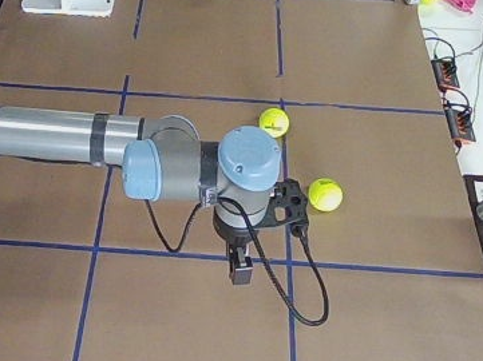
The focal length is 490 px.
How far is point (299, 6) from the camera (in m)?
1.439
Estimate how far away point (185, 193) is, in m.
0.609
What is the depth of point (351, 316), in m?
0.947
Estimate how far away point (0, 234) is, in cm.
103.8
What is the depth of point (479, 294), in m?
0.967
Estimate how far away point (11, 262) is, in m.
1.004
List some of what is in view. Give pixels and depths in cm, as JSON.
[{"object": "orange black power strip", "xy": [444, 70], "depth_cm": 138.3}]
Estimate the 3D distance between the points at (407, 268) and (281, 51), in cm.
61.6
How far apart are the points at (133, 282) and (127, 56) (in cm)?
59.7
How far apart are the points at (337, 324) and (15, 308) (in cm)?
61.9
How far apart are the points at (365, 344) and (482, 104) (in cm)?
78.1
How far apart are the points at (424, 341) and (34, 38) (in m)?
1.158
